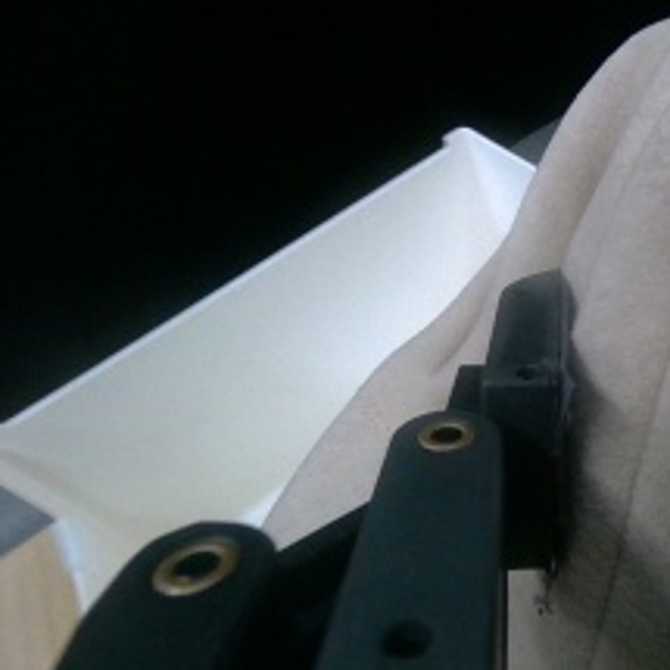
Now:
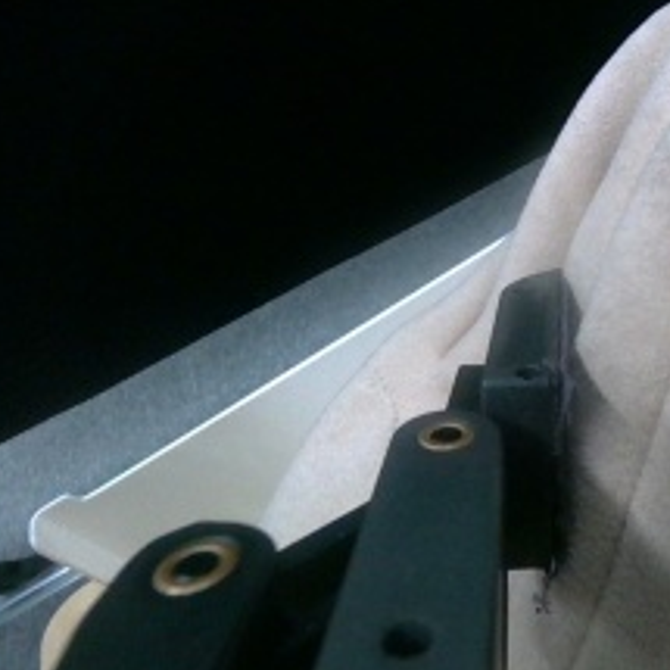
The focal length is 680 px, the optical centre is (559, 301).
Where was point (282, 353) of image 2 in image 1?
hidden
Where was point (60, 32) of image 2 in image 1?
out of view
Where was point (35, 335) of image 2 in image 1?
out of view
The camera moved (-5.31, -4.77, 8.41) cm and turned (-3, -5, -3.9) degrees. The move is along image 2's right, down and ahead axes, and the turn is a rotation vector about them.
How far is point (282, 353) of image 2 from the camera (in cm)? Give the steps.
Same point in image 1: hidden, so can't triangulate
Estimated depth ≈ 149.6 cm
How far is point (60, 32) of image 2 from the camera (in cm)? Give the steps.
Same point in image 1: out of view, so can't triangulate
Estimated depth ≈ 44.7 cm
